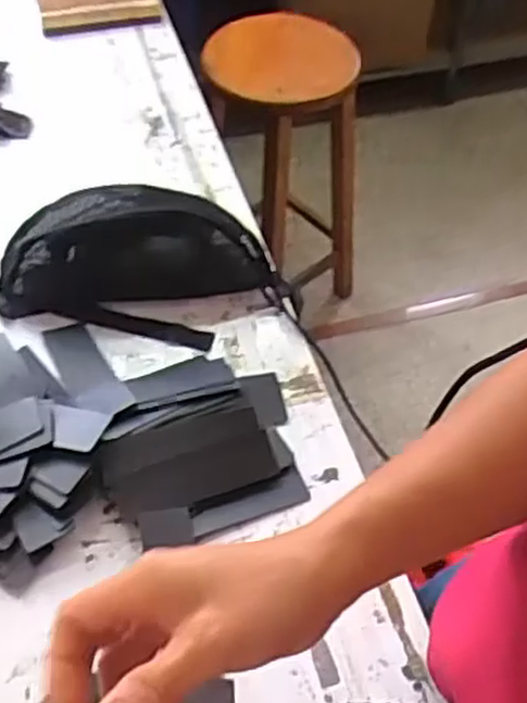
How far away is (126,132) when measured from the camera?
108.7 centimetres

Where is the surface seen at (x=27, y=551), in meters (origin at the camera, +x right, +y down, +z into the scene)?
(-0.203, 0.172, 0.670)

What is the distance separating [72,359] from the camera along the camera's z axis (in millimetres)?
796

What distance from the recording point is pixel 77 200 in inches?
35.23

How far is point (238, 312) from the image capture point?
2.866 ft

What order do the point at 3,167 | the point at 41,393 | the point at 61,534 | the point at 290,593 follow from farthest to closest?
the point at 3,167
the point at 41,393
the point at 61,534
the point at 290,593

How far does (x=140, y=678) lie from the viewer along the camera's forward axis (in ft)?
1.04

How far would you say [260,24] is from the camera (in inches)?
59.40

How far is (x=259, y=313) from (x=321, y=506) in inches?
9.73

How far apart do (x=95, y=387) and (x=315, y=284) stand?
44.62 inches

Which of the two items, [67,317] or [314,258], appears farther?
[314,258]

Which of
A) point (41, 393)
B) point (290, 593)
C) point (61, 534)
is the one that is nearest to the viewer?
point (290, 593)

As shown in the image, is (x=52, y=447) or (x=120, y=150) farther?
(x=120, y=150)

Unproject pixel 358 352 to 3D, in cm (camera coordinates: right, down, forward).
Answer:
(21.4, 0.3, 177.8)

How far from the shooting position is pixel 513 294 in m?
1.92

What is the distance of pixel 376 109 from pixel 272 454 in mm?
1803

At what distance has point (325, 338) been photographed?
1803 millimetres

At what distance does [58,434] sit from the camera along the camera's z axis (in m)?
0.72

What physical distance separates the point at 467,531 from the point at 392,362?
1.40 metres

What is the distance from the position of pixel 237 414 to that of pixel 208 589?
425 millimetres

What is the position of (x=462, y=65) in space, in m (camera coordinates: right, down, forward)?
(0.591, -0.848, 2.370)

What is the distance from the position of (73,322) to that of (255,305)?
7.92 inches

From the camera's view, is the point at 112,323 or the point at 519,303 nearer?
the point at 112,323
